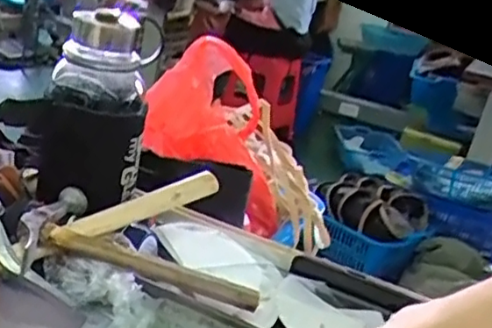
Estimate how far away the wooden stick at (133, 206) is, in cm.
62.3
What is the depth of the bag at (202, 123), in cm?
103.2
